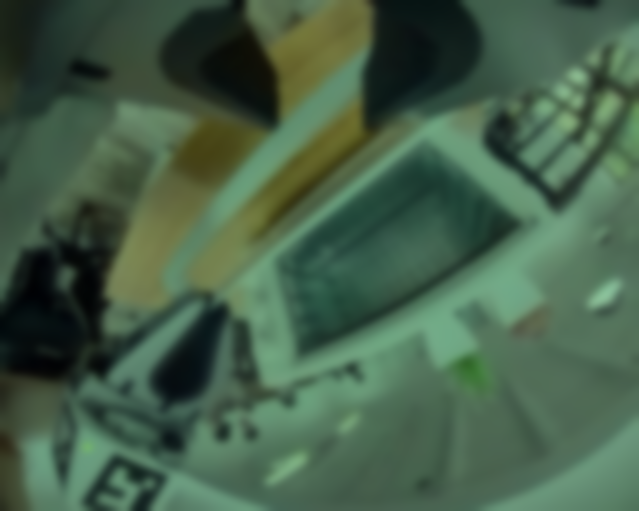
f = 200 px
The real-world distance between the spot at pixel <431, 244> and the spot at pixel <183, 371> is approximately 47.8 cm.
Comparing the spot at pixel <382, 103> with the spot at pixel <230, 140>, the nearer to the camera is the spot at pixel <382, 103>.
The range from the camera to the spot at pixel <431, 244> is 42.1 cm.
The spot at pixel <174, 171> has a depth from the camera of 22.8 cm.
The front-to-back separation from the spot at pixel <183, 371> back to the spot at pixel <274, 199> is 18.6 cm.
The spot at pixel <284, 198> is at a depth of 33.9 cm.
